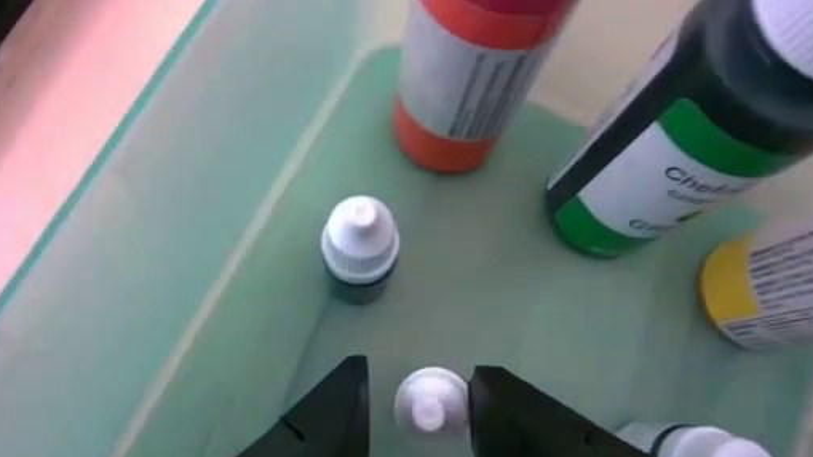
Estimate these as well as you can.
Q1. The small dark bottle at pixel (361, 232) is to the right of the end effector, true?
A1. Nope.

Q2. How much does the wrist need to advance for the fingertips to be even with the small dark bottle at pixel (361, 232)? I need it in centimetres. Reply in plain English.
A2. Estimated 0.8 centimetres.

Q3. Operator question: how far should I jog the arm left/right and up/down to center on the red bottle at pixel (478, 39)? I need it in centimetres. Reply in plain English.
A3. Adjust 1.0 centimetres to the right and 6.7 centimetres up.

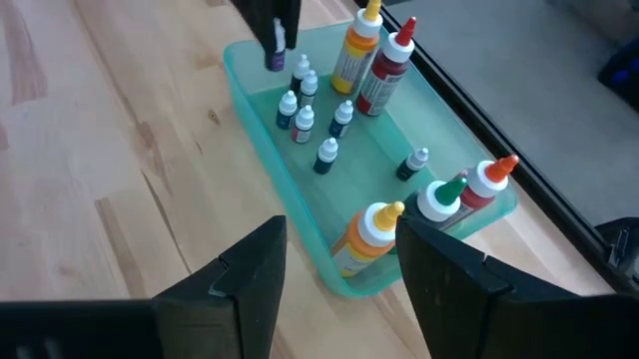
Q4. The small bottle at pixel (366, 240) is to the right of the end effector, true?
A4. Yep.

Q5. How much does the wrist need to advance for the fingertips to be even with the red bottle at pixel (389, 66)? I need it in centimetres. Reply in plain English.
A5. Estimated 24.0 centimetres.

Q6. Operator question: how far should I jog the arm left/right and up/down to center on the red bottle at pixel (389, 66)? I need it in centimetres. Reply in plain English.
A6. Adjust 5.8 centimetres to the right and 4.8 centimetres up.

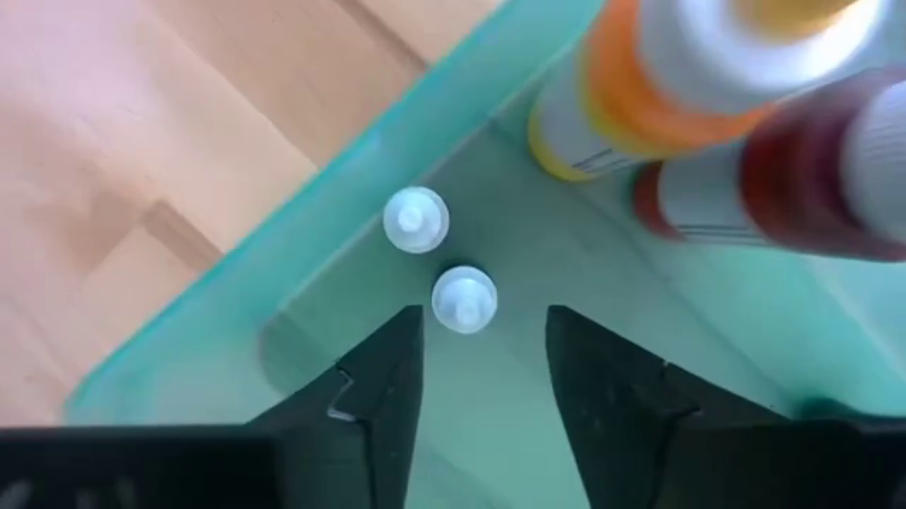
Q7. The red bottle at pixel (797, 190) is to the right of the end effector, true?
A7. Yep.

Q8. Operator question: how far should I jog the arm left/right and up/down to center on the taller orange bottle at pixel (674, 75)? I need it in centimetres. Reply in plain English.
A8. Adjust 2.2 centimetres to the right and 5.7 centimetres up.

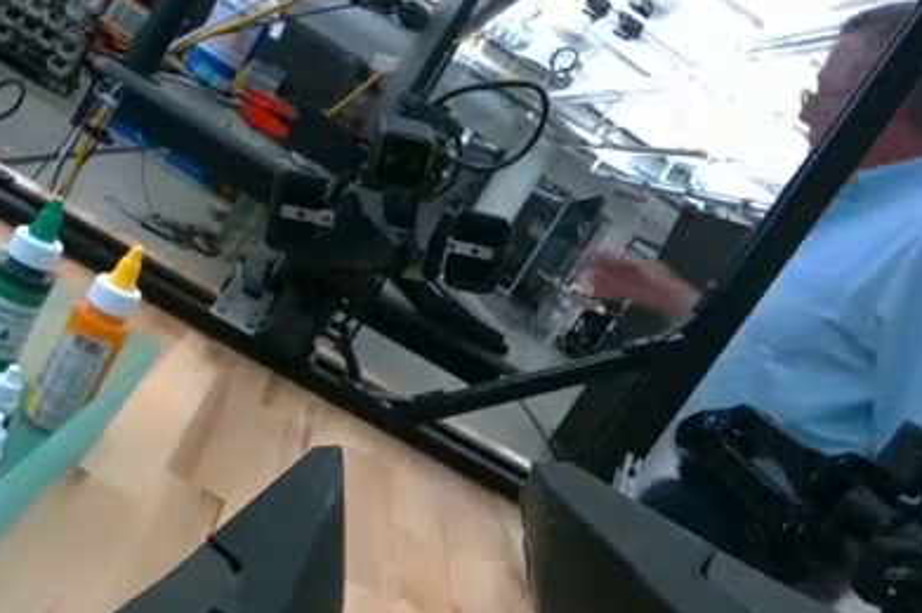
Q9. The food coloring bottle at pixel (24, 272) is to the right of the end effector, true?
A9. Nope.

